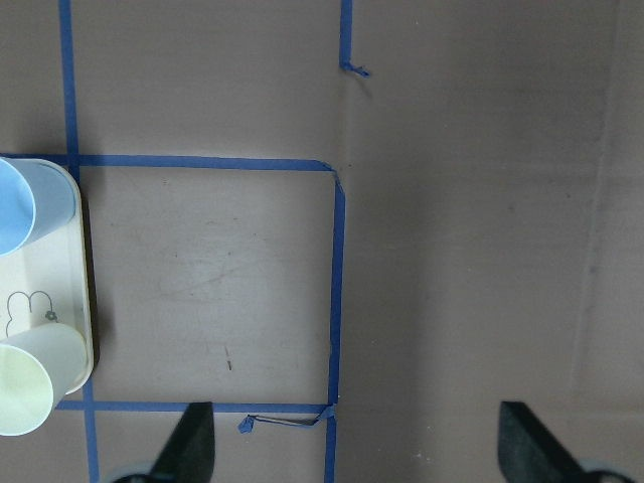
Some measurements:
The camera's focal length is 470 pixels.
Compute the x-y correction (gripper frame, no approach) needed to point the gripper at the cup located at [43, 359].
23.7 cm left and 5.8 cm down
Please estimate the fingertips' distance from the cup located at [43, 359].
31.6 cm
